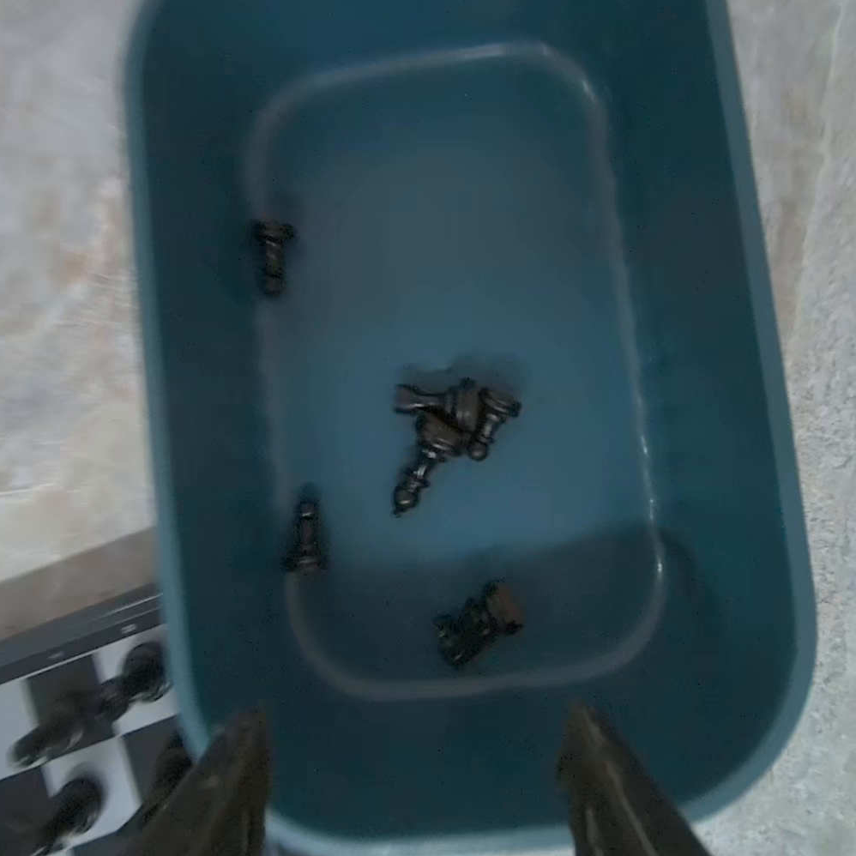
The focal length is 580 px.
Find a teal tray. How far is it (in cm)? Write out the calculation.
Location: (715, 301)
Edges: (147, 399), (773, 314)
Apparent size = sqrt((773 - 147)^2 + (399 - 314)^2) = 632 px
True size ≈ 16.1 cm
Distance = focal length * true size / apparent size = 580 * 16.1 / 632 = 14.8 cm
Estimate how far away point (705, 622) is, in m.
0.18
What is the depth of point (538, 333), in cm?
20.9
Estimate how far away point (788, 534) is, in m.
0.14
